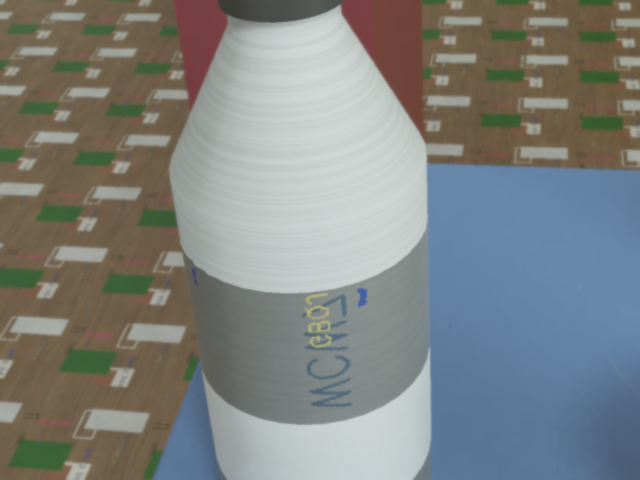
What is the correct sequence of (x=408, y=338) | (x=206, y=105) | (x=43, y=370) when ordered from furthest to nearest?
1. (x=43, y=370)
2. (x=408, y=338)
3. (x=206, y=105)

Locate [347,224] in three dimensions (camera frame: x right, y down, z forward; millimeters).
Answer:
(6, -4, 258)

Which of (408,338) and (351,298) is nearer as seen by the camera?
(351,298)

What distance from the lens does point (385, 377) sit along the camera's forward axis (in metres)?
0.29

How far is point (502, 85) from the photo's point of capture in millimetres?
2260

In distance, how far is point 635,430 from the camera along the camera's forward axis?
1.223 ft

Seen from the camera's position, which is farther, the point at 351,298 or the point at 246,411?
the point at 246,411

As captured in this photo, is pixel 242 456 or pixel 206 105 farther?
pixel 242 456

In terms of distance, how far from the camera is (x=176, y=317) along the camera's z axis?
1.72m

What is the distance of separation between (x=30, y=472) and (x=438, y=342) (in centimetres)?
117.2

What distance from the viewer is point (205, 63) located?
1.42 metres

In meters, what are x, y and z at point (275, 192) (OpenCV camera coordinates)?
(-0.010, -0.011, 0.255)

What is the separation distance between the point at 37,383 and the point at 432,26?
1.29m

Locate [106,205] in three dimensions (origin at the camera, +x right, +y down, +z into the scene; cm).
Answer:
(-37.5, -6.1, 199.5)

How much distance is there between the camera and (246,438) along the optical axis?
0.30 metres

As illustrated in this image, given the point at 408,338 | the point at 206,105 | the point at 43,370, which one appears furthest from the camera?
the point at 43,370

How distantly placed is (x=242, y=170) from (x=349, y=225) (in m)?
0.03

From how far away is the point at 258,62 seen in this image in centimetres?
25.2

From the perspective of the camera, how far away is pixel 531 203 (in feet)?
1.59

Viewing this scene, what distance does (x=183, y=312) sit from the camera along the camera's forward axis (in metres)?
1.73

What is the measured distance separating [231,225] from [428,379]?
86 millimetres

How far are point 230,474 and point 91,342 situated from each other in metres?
1.41

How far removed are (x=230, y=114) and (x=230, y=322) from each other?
0.05 meters
